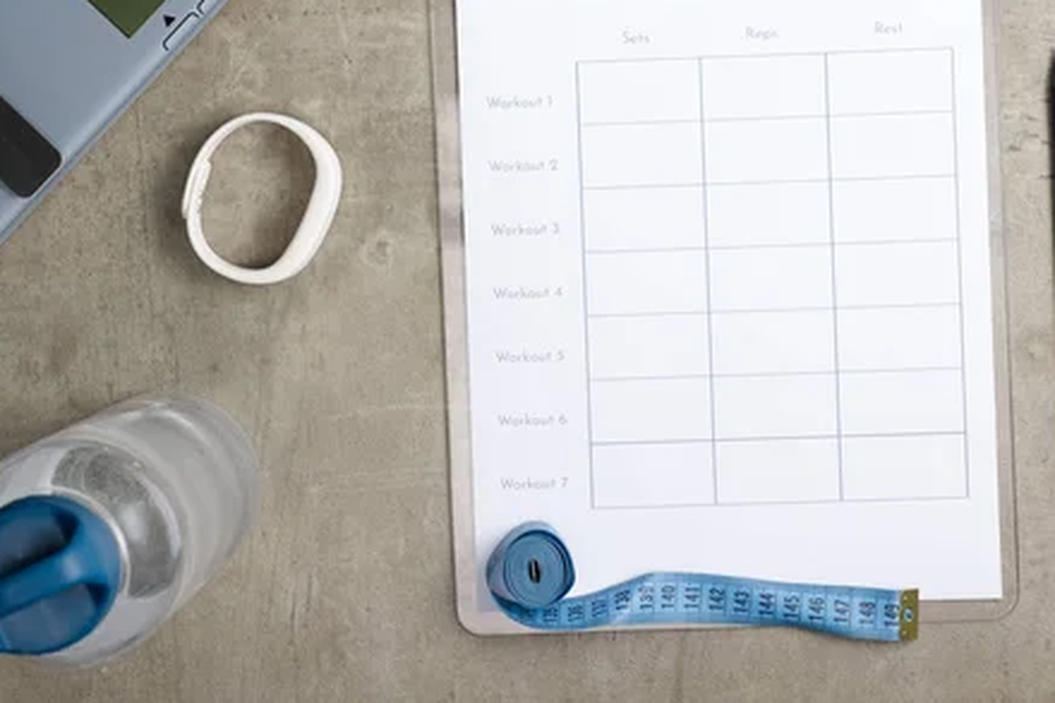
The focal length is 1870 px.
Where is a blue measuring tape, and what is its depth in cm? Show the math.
Position in the image: (684, 596)
Edge pixels: (487, 577), (919, 620)
Size in pixels = √((919 − 487)² + (620 − 577)²) = 434 px
Physical size ≈ 17.1 cm
Distance from the camera = focal length × physical size / size in pixels = 1870 × 17.1 / 434 = 73.7 cm
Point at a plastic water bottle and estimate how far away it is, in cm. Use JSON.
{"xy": [101, 531], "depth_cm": 64.6}
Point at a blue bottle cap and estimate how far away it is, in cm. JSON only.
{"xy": [34, 577], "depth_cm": 63.1}
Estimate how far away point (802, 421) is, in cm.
73.8
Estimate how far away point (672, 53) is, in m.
0.735
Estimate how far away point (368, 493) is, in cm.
74.7
